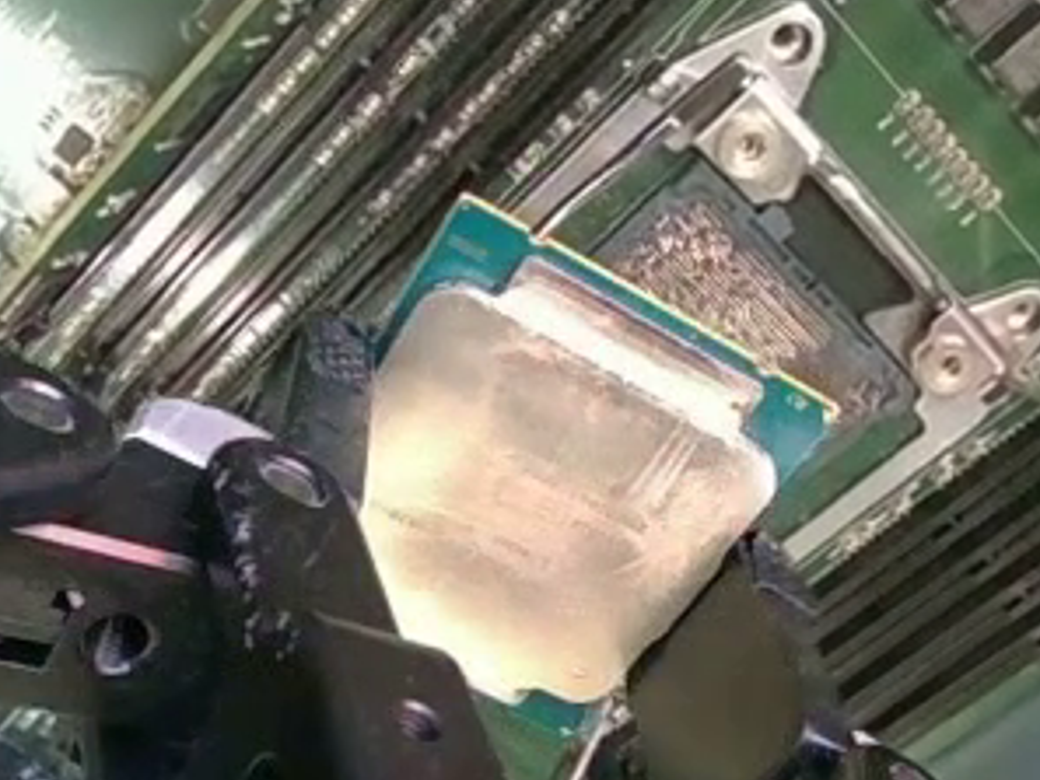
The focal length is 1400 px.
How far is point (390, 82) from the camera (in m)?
0.18
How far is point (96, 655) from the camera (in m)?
0.11
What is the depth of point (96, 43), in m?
0.18
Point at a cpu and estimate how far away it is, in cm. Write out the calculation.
Location: (565, 505)
Edge pixels: (376, 378), (710, 578)
Apparent span = √((710 − 376)² + (578 − 378)²) = 389 px
Physical span ≈ 4.2 cm
Distance = focal length × physical span / apparent span = 1400 × 4.2 / 389 = 15.1 cm
